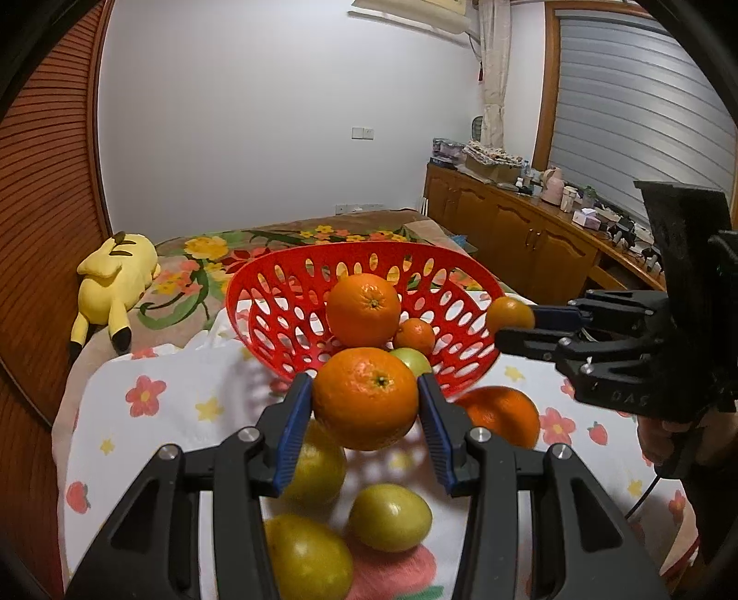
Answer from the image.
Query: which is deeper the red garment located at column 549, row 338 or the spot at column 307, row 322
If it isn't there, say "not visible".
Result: not visible
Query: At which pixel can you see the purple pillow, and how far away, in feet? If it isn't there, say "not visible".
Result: not visible
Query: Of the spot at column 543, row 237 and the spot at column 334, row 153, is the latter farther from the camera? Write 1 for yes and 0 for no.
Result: 1
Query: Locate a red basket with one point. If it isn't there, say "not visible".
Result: column 277, row 286
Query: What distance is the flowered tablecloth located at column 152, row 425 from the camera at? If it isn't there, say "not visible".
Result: 0.6 feet
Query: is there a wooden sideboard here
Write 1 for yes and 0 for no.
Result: 1
